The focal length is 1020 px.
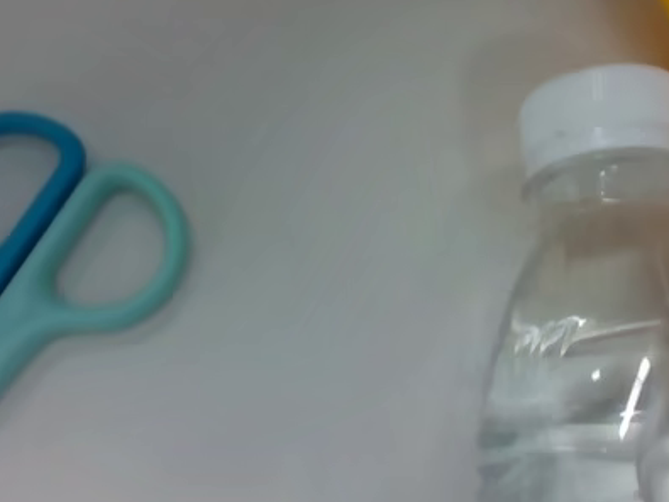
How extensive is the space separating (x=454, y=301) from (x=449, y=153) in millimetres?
33

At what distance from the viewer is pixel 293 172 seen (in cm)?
21.5

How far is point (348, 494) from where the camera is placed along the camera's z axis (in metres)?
0.20

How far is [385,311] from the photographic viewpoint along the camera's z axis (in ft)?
0.68

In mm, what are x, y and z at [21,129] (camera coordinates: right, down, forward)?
(-62, -24, 209)

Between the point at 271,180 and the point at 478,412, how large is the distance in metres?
0.06

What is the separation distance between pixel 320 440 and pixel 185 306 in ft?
0.12

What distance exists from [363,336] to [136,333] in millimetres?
44

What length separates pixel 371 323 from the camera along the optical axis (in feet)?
0.68

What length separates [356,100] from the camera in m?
0.22

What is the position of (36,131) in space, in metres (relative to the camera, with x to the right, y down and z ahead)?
(-0.059, -0.024, 0.209)

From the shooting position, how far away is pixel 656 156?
6.75 inches

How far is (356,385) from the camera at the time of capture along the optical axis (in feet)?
0.66

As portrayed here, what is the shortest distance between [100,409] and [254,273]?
3.9 centimetres

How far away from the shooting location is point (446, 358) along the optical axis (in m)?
0.20

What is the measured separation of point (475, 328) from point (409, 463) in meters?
0.03

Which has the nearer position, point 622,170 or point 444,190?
point 622,170

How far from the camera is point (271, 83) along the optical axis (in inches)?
8.67

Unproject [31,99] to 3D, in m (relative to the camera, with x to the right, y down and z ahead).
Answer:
(-0.062, -0.031, 0.216)

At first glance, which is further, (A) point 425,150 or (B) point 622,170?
(A) point 425,150
